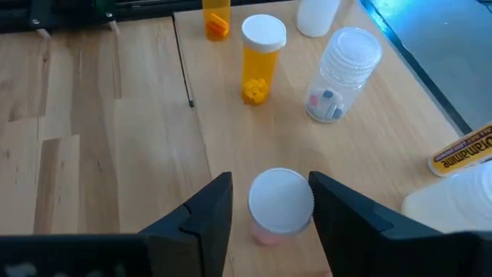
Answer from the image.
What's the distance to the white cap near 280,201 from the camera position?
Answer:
Roughly 9.4 centimeters from the viewpoint.
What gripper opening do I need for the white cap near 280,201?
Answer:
Close to 2.5 centimeters.
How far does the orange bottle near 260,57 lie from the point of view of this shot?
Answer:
About 15.0 centimeters from the camera.
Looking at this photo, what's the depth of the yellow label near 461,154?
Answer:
15.8 centimeters or so.
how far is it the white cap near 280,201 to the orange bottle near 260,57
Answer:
Best guess: 9.2 centimeters.
